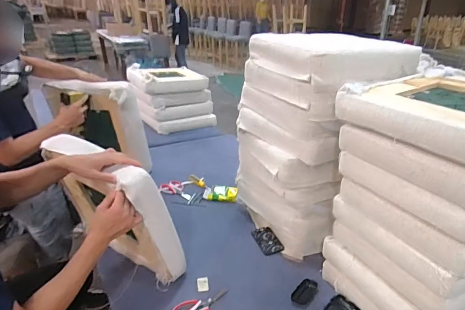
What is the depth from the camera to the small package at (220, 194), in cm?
168.3
